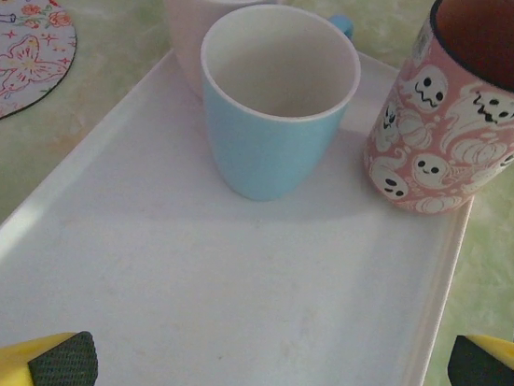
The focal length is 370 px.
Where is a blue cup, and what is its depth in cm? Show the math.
Position in the image: (275, 130)
Endpoints: (203, 102), (349, 102)
Apparent size = 349 - 203 = 146 px
Physical size ≈ 7.5 cm
Distance from the camera = focal length × physical size / apparent size = 370 × 7.5 / 146 = 19.0 cm
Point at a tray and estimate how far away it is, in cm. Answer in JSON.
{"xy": [201, 345], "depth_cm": 22.0}
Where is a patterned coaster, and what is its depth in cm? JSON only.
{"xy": [9, 43], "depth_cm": 30.2}
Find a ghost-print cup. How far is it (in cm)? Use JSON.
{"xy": [435, 130], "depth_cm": 19.5}
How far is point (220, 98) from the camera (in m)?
0.176
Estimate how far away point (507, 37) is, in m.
0.201
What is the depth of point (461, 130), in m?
0.186
